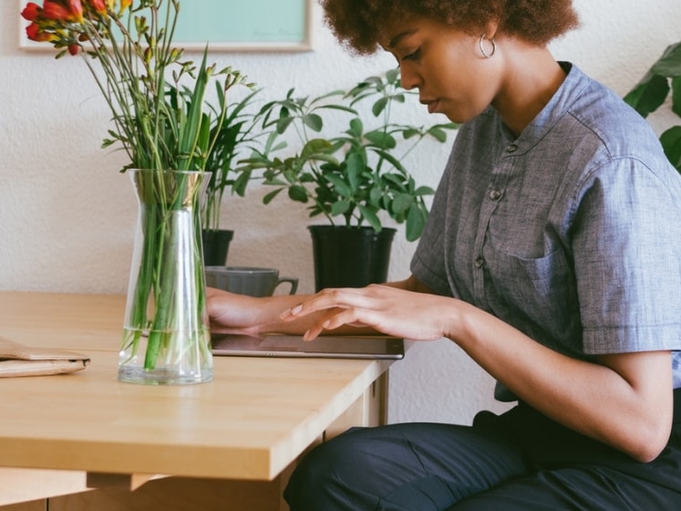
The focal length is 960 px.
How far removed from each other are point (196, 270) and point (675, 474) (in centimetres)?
59

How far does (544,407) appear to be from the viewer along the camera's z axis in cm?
108

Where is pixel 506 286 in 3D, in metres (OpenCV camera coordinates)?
(0.22, 0.04, 1.26)

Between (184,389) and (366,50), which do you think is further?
(366,50)

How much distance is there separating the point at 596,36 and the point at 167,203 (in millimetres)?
1215

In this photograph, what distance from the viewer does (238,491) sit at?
5.08 feet

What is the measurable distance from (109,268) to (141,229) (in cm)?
117

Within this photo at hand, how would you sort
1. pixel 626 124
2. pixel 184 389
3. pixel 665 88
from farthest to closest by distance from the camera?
pixel 665 88, pixel 626 124, pixel 184 389

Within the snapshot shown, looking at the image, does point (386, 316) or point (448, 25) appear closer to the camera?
point (386, 316)

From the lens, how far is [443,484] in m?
1.12

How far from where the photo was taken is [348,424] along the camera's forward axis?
134 centimetres

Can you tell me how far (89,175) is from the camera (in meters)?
2.08

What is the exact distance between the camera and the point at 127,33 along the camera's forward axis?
0.91m

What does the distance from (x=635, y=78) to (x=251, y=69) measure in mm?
777

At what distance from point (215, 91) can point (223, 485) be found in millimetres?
876

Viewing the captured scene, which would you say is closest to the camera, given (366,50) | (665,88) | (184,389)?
(184,389)

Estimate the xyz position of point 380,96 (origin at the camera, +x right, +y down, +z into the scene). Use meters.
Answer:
(0.08, -0.32, 1.94)

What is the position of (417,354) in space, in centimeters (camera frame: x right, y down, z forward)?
(16, 20, 198)

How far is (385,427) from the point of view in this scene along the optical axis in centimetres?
120

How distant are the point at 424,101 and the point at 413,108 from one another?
0.63m

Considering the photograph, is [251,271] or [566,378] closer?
[566,378]

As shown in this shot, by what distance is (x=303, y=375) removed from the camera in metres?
1.05

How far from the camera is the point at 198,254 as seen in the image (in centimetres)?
98
